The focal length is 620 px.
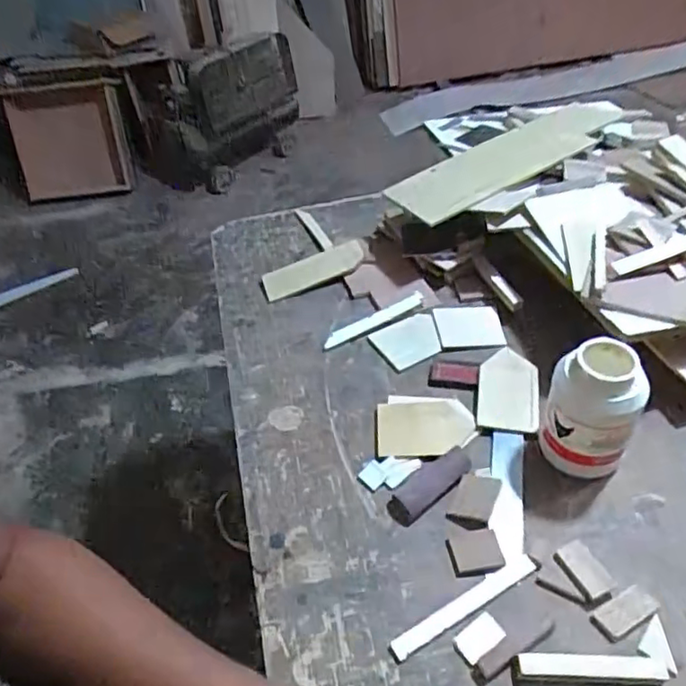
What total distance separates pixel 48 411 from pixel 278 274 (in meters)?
1.19

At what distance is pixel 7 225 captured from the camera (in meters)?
2.30

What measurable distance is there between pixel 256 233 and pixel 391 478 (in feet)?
1.86

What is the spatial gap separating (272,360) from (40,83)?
6.641ft

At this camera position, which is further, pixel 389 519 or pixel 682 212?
pixel 682 212

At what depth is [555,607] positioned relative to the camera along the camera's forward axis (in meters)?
0.62

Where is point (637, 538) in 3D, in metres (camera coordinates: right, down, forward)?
(0.318, 0.211, 0.667)

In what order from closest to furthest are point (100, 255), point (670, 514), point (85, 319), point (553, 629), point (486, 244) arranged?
point (553, 629) < point (670, 514) < point (486, 244) < point (85, 319) < point (100, 255)

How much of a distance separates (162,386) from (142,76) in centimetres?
116.3

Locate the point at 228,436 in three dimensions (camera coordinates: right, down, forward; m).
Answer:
(-0.329, 0.269, 1.772)

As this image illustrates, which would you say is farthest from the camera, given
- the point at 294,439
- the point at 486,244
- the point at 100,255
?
the point at 100,255

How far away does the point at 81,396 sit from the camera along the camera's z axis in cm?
187.7

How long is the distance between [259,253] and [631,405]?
0.67 meters

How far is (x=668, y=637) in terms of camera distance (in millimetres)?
594

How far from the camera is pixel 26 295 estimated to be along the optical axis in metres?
2.05

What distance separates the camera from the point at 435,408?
0.80m

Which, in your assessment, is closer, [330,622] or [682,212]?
[330,622]

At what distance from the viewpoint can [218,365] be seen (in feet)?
6.36

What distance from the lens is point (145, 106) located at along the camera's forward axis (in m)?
2.37

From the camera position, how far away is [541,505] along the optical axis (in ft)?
2.29

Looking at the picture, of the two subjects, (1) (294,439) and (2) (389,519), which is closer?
(2) (389,519)

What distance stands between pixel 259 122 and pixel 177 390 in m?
1.25

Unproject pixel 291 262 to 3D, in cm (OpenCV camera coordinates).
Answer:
(-8.7, -13.6, 104.4)
